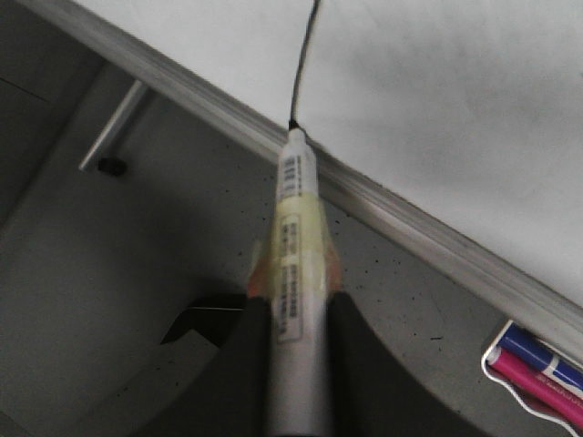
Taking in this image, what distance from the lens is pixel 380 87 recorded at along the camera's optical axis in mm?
150

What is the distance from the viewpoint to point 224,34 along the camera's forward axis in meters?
0.18

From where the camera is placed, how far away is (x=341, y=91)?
16.1 cm

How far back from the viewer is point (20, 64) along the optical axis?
3.608 feet

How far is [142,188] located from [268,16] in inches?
43.27

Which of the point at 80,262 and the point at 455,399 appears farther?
the point at 80,262

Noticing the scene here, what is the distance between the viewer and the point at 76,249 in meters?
1.22

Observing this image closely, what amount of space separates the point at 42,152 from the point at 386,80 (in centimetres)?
135.3

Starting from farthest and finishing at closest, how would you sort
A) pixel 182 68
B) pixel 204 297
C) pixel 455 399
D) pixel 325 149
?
pixel 204 297, pixel 455 399, pixel 182 68, pixel 325 149

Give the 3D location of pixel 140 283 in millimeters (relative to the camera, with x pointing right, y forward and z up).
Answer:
(-396, 1148, -191)

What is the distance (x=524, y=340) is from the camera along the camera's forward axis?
29.6 cm

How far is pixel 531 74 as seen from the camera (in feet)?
0.40

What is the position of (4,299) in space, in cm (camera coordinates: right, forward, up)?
(-81.4, 125.8, -25.4)

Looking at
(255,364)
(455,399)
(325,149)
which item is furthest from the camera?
(455,399)

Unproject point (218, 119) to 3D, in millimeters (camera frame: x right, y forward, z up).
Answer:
(-35, 205, 41)

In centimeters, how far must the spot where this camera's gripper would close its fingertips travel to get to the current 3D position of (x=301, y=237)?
2.5

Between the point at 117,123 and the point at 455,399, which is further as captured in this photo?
the point at 117,123

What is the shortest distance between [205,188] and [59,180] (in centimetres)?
44.6

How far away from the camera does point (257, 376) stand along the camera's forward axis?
0.08m

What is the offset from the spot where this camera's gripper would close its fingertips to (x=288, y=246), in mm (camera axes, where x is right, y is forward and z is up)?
(-3, 3, 22)

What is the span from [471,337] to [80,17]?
92.6 cm

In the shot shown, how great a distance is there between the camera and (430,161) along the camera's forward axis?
0.15 meters

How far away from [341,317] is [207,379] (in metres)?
0.04

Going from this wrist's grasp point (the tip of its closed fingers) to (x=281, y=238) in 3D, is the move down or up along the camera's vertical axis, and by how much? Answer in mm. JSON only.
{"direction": "up", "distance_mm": 24}

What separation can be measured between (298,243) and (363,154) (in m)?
0.06

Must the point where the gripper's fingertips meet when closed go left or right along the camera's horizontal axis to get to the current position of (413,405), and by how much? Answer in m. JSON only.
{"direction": "right", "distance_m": 0.018}

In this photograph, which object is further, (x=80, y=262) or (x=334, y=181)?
(x=80, y=262)
